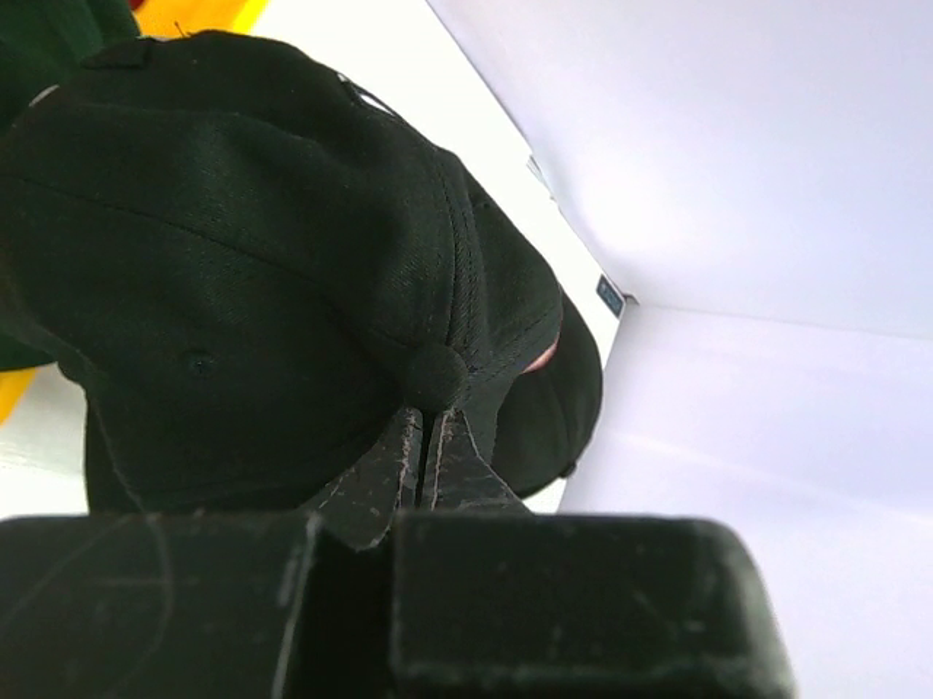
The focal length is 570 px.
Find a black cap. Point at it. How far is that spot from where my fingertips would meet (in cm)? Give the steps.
Where the fingertips would meet: pixel (435, 419), depth ~ 14.9 cm
Black cap: pixel (257, 268), depth ~ 14.1 cm
Ahead = object depth - fingertip depth = 14.1 - 14.9 = -0.8 cm
Right of the fingertips ~ -4.4 cm
Down from the fingertips ~ -3.8 cm
Total distance = sqrt(ahead**2 + right**2 + down**2) = sqrt((-0.8)**2 + (-4.4)**2 + (-3.8)**2) = 5.9 cm
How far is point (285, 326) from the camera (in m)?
0.144
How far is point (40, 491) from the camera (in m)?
0.373
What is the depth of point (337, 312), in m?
0.143
